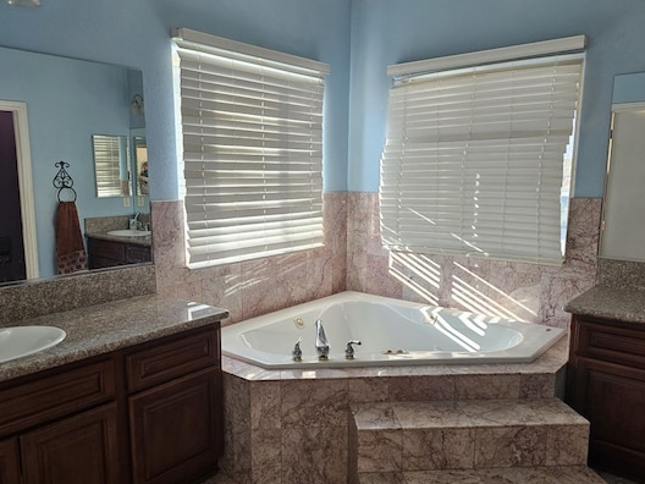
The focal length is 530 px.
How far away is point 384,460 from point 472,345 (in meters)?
1.25

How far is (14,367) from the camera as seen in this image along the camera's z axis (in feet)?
5.60

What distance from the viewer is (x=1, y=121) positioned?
7.15 feet

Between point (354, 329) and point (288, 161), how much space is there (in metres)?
1.24

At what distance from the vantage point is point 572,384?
2711mm

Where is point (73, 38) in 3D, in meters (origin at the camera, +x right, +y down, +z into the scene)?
(-1.13, -0.93, 2.42)

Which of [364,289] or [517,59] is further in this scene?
[364,289]

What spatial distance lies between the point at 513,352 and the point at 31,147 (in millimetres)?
2478

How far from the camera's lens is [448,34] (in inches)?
139

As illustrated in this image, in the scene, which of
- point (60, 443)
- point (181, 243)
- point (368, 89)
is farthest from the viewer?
point (368, 89)

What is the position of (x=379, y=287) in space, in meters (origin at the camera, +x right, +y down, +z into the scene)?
(0.42, 0.34, 4.02)

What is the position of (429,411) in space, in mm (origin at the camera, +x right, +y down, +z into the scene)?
(491, 780, 2458)

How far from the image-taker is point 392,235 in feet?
12.7

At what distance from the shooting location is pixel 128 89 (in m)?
2.64

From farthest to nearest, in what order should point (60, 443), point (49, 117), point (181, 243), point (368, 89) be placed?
point (368, 89), point (181, 243), point (49, 117), point (60, 443)

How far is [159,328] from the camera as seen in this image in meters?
2.20

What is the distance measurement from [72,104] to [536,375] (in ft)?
8.26

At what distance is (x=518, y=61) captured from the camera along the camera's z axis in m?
3.27

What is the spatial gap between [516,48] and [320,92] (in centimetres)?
127

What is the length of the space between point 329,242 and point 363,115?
964 millimetres

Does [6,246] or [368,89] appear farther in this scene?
[368,89]

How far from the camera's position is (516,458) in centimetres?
235

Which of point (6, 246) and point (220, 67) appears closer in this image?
point (6, 246)
